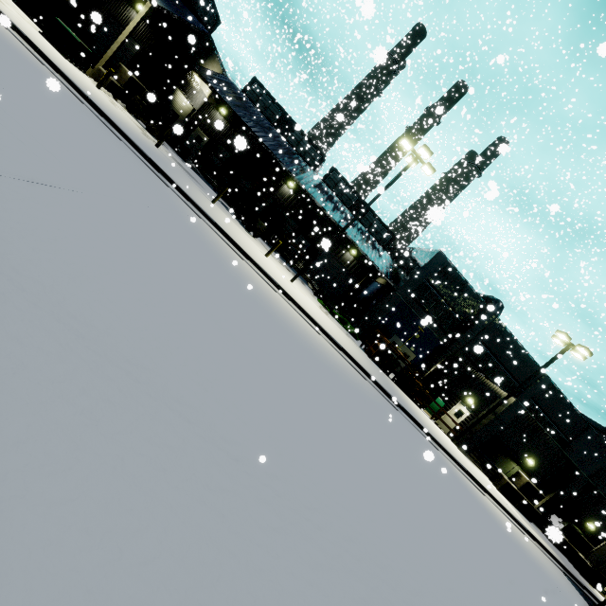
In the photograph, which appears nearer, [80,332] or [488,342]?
[80,332]

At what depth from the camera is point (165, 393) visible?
10.1ft

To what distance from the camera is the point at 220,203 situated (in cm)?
2166

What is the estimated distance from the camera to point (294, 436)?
4566 mm

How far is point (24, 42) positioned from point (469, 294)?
3032 cm

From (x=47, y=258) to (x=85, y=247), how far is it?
2.49 ft

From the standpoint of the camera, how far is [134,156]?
11.1m

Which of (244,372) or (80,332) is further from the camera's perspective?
(244,372)

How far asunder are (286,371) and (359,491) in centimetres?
254

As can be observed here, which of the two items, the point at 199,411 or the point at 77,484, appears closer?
the point at 77,484

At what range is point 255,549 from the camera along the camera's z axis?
99.9 inches

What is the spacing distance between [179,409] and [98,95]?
17063mm

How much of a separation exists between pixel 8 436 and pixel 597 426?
6701cm

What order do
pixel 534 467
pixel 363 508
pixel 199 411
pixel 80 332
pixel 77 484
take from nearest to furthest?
pixel 77 484, pixel 80 332, pixel 199 411, pixel 363 508, pixel 534 467

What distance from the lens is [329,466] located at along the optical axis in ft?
15.3

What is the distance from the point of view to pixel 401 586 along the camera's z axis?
3789 millimetres

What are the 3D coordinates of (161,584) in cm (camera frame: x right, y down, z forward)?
(-86, 171, 184)

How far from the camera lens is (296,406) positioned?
5.43m

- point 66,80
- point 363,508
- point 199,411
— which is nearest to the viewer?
point 199,411

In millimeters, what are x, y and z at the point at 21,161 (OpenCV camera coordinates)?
(-4067, -2044, 4375)

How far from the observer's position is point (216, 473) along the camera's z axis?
2.83 meters

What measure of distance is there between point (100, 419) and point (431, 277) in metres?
27.1

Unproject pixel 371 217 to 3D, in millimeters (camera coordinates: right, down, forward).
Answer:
(7937, -9907, 35031)
